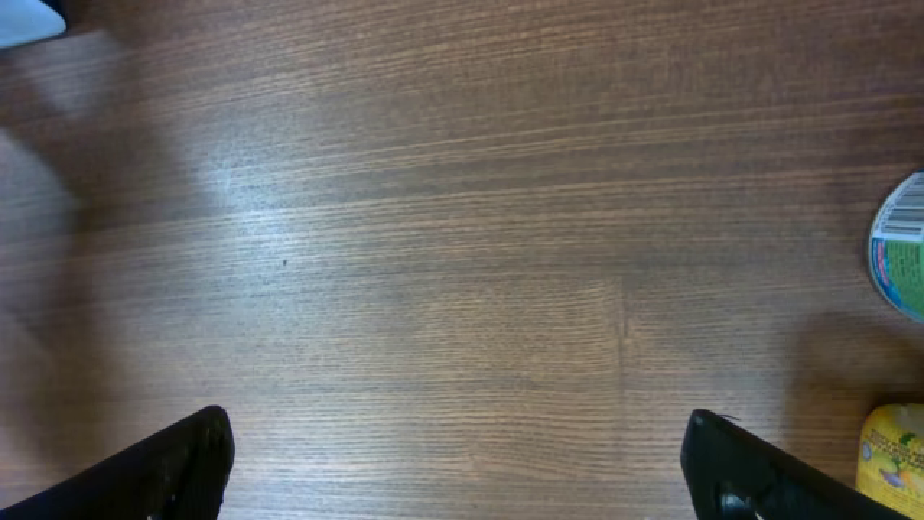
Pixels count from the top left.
Query: Which way should I jog the tool to line it up with the yellow container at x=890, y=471, left or right?
A. left
B. right
Result: B
Query: Along the gripper's pointing direction, would the yellow container lie beyond a 92 mm advance?
A. No
B. Yes
Result: A
Query: How far do you have to raise or lower the gripper, in its own frame, to point straight at the yellow container?
A. 78 mm down
B. 78 mm up
Result: A
